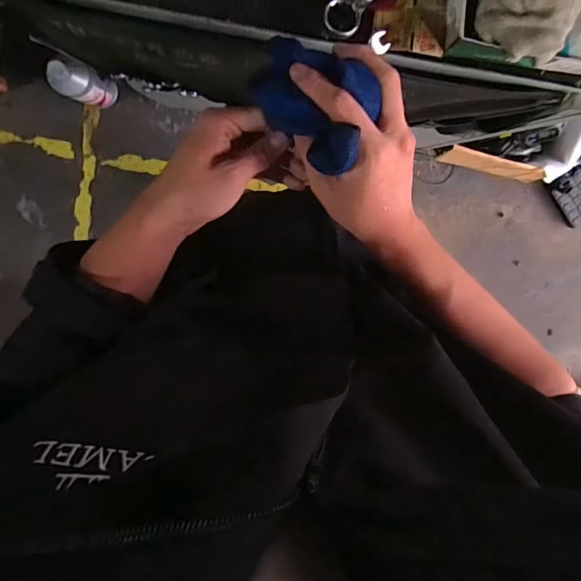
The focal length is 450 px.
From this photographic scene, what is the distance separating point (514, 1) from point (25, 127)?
1.44 m

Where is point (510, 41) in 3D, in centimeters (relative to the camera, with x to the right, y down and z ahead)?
(19.0, -21.5, 34.7)

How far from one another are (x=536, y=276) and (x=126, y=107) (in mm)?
1417

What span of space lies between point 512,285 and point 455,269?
1.28m

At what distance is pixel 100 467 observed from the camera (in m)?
0.22

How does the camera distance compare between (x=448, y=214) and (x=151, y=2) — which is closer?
(x=151, y=2)

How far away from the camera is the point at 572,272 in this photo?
1.45 metres

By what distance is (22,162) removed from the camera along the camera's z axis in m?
1.42

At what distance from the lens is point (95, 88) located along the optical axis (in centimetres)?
120.0

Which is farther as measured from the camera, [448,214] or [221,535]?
[448,214]

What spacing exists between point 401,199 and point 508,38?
17.4cm

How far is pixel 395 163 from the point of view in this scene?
0.31m

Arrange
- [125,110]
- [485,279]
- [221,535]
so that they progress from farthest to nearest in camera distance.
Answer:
[485,279], [125,110], [221,535]

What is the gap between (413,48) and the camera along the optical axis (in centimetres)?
39.4

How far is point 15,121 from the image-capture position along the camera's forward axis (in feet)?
4.55

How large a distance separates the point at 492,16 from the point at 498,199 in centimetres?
117.6

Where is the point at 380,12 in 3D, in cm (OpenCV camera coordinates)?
(8.6, -26.3, 39.4)

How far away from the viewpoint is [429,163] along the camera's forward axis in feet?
4.52

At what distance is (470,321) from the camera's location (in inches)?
14.26

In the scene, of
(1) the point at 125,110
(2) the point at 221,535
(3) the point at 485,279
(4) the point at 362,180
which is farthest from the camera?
(3) the point at 485,279

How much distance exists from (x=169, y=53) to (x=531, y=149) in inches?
42.14

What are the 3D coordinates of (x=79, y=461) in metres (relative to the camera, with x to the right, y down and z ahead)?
(-0.091, 0.074, 0.219)

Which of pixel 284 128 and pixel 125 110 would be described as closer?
pixel 284 128
